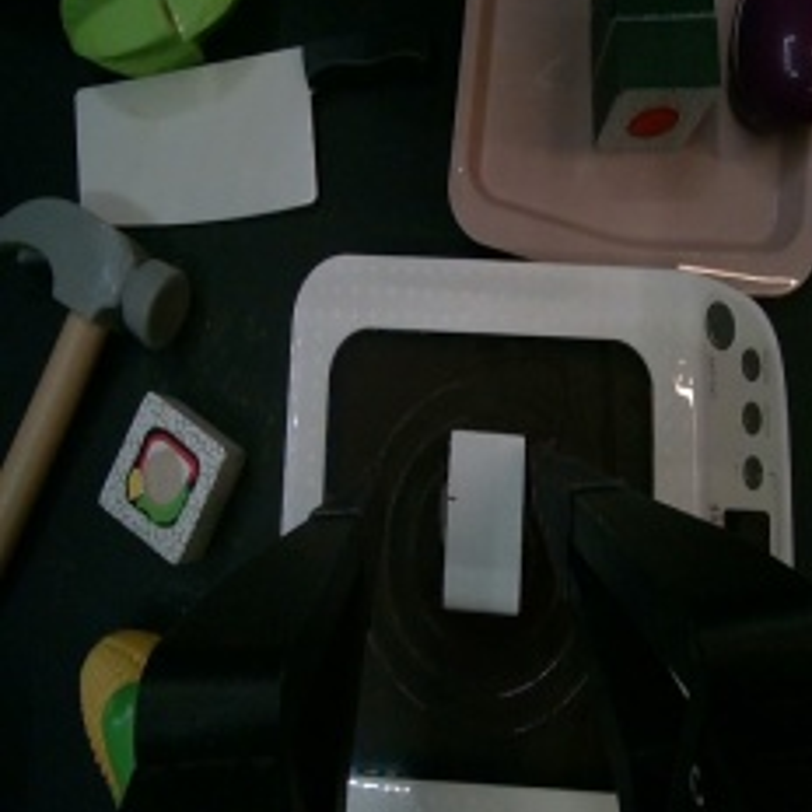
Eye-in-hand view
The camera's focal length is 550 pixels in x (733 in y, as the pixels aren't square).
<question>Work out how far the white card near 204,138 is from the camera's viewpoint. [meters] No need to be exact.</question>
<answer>0.23 meters</answer>
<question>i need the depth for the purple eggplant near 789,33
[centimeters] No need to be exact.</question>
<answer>20 centimeters</answer>
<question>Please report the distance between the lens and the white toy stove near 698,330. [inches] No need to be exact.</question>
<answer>7 inches</answer>
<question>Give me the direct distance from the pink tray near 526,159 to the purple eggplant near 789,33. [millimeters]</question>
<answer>102 millimeters</answer>
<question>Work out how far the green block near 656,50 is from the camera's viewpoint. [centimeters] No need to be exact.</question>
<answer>20 centimeters</answer>
